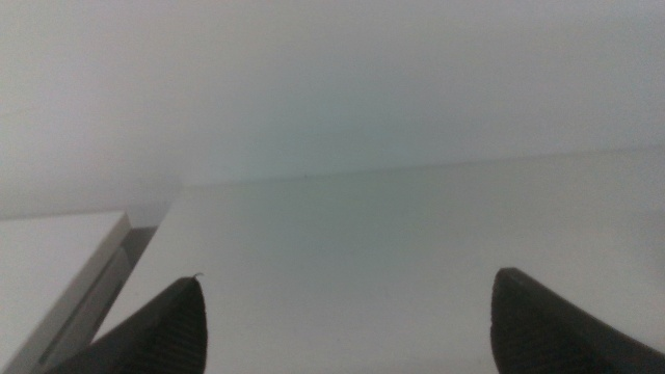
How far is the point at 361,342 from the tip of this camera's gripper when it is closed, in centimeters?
27.1

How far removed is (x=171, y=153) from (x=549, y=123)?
511 millimetres

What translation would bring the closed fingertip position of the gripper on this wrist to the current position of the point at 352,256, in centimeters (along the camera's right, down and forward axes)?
(1.2, 3.9, 35.9)

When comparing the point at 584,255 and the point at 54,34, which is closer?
the point at 584,255

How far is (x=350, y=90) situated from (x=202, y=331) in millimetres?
522

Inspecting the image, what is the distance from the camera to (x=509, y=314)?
4.19 inches

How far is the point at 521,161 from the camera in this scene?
639 mm

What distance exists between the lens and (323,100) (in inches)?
24.16

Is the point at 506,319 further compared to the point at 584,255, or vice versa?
the point at 584,255

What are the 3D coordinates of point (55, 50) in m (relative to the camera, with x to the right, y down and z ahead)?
(-0.346, -0.171, 0.579)

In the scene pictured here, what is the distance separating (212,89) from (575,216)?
45.4 cm

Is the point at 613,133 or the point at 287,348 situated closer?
the point at 287,348

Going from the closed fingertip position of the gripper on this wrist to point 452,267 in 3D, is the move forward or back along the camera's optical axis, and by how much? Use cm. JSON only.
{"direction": "forward", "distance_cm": 32.8}

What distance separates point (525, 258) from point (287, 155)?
13.26 inches

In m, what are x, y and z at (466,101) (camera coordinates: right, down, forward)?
(0.169, -0.116, 0.619)

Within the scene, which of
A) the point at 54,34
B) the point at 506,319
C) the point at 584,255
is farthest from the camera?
the point at 54,34

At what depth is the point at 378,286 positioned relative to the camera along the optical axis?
43.2 centimetres

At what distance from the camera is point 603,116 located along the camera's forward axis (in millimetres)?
632

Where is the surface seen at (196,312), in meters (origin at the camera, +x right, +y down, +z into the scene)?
(-0.033, 0.029, 0.112)

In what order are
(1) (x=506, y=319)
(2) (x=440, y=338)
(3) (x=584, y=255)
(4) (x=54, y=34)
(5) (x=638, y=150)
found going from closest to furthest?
(1) (x=506, y=319) → (2) (x=440, y=338) → (3) (x=584, y=255) → (4) (x=54, y=34) → (5) (x=638, y=150)

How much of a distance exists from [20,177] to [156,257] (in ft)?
0.971

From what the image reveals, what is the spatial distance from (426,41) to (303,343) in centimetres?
39.5

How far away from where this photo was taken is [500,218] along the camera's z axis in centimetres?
51.4

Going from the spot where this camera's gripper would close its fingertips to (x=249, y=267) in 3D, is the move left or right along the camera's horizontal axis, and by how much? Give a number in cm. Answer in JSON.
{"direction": "left", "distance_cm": 9.3}

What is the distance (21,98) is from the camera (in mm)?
604

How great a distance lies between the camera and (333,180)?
640 mm

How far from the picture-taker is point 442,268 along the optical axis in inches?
17.59
